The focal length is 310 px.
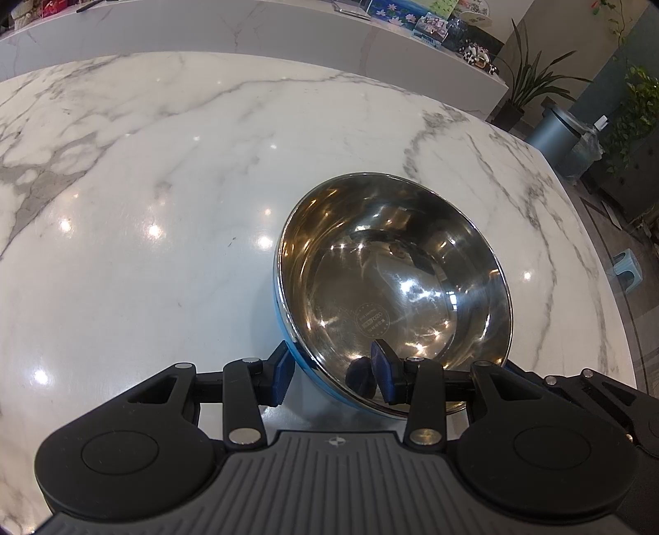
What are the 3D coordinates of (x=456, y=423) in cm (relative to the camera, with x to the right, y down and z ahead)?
(8.1, 9.9, 17.6)

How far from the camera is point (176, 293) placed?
0.557ft

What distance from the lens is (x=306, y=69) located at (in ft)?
1.150

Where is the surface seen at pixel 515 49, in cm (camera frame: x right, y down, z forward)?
(101.5, -126.7, 114.9)

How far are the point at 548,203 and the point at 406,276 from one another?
1.290 ft

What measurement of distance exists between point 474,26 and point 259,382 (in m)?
1.731

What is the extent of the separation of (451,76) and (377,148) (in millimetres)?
1276

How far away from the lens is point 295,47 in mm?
1024

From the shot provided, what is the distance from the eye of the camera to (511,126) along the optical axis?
1.390 m

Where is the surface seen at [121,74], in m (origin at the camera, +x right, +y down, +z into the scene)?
(-0.268, -0.251, 0.252)

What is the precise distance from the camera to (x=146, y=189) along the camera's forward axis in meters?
0.195

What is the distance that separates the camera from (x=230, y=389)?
7.9 centimetres

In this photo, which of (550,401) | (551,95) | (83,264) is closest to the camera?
(550,401)

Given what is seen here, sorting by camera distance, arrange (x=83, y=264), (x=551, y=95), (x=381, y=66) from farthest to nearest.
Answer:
(x=551, y=95), (x=381, y=66), (x=83, y=264)

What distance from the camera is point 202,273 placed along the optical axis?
182mm

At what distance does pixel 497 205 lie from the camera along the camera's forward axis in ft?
1.081

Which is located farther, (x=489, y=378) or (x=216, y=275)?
(x=216, y=275)

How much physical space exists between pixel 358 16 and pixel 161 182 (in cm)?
129.5

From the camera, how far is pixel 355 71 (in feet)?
3.765

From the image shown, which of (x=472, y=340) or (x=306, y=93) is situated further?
(x=306, y=93)

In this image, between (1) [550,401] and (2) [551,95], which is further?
(2) [551,95]

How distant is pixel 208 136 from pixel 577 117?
237.5 cm

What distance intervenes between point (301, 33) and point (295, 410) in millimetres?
1340
